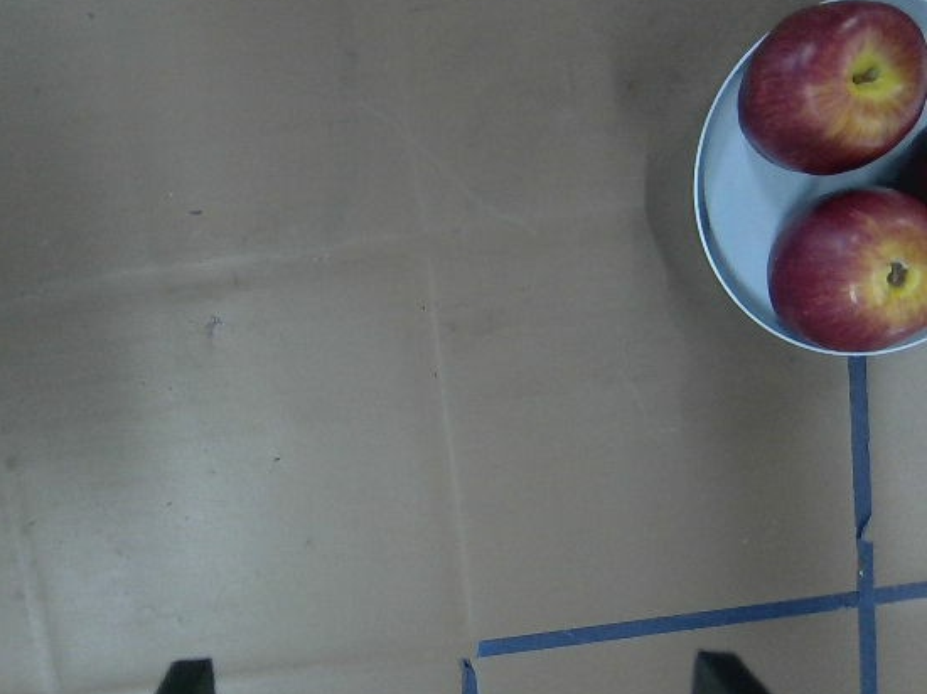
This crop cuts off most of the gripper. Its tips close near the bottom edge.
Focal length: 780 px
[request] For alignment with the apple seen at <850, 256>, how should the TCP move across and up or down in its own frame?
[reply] 20.1 cm right and 10.3 cm up
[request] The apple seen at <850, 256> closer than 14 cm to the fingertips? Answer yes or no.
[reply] no
